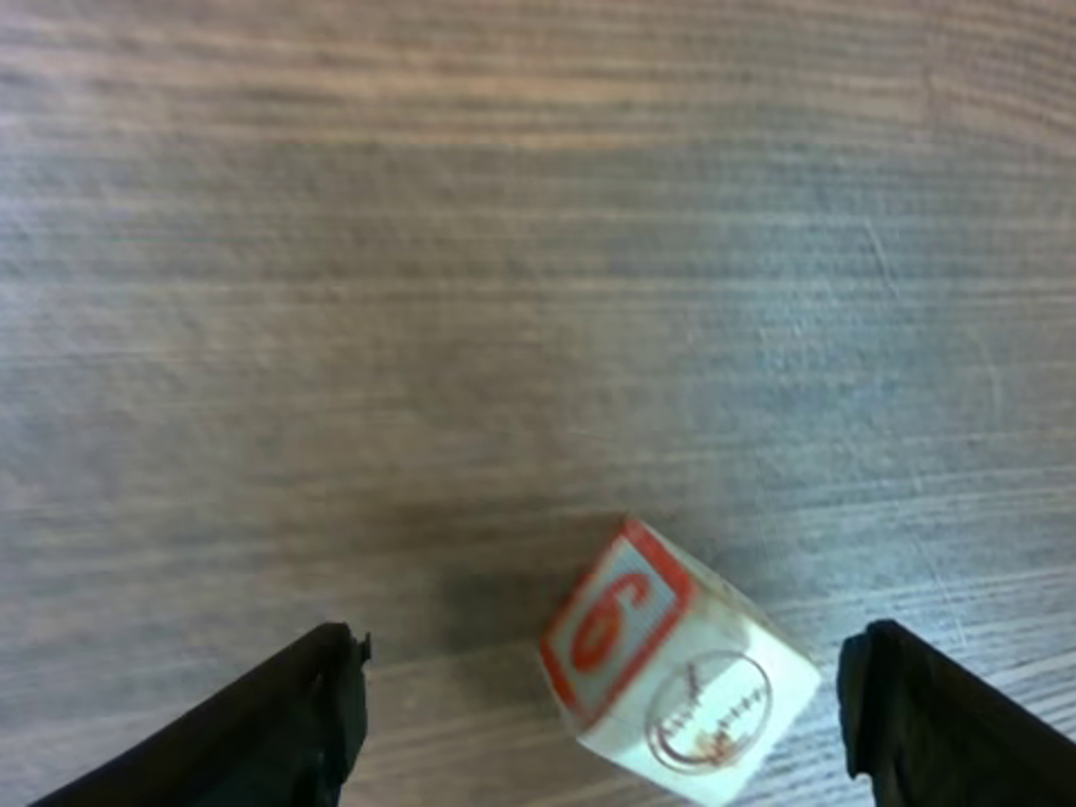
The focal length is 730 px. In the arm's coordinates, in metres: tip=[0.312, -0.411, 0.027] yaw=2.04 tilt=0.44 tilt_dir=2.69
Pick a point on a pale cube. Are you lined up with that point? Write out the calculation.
Pale cube: at (680, 666)
Going straight down, the gripper lands at: (541, 565)
Gap right in the image ≈ 0.012 m
Gap up in the image ≈ -0.005 m
Image right, in the arm's axes = (cos(yaw), sin(yaw)) = (cos(2.04), sin(2.04)) = (-0.452, 0.892)
Image up, in the arm's axes = (-sin(yaw), cos(yaw)) = (-0.892, -0.452)
Move = gap right × image right + gap up × image up = 0.012 × (-0.452, 0.892) + (-0.005) × (-0.892, -0.452) = (-0.001, 0.013) m
Goal = tip + move = (0.312, -0.411) + (-0.001, 0.013) = (0.311, -0.398) m
Length of the move = √((-0.001)² + 0.013²) = 0.013 m
Lined up (within 0.02 m)? 0.013 < 0.02, so yes
